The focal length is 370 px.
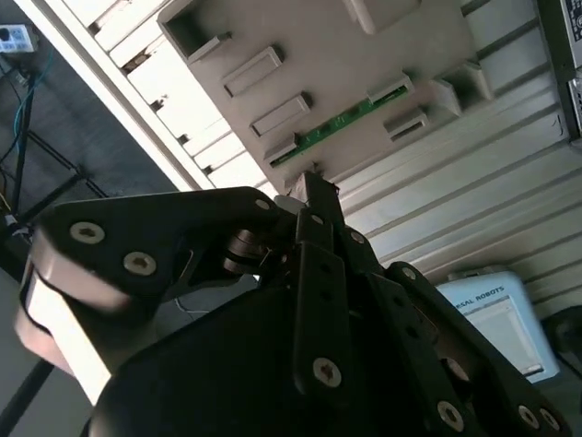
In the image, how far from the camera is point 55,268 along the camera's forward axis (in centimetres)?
7.0

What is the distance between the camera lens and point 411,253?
425mm

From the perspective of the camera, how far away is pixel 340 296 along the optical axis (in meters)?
0.089

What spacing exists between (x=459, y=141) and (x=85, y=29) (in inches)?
14.11

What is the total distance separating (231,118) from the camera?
0.343 m

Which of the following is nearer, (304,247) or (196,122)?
(304,247)

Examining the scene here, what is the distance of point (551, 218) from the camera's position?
1.287 feet

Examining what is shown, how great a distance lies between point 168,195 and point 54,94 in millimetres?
1344

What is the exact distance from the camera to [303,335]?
0.237ft

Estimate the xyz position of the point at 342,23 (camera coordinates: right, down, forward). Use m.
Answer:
(0.042, -0.161, 0.298)

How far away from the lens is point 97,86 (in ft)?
1.109

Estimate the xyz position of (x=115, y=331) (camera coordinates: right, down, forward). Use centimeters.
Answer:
(-3.5, 2.2, 7.2)

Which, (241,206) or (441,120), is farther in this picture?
(441,120)

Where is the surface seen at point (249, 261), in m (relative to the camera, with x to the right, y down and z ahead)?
(-0.013, 0.013, 0.115)

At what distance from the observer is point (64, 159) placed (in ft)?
4.096

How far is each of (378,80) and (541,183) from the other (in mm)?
205

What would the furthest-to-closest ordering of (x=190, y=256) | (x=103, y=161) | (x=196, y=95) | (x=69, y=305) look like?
(x=103, y=161) > (x=196, y=95) > (x=190, y=256) > (x=69, y=305)

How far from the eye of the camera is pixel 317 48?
1.011ft

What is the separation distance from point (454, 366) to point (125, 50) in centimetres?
35.1

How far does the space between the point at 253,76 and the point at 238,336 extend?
28.3 centimetres

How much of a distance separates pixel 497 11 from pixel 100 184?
4.424 feet

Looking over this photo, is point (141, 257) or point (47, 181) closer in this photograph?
point (141, 257)

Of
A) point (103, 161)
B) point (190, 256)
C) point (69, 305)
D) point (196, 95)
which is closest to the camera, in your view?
point (69, 305)
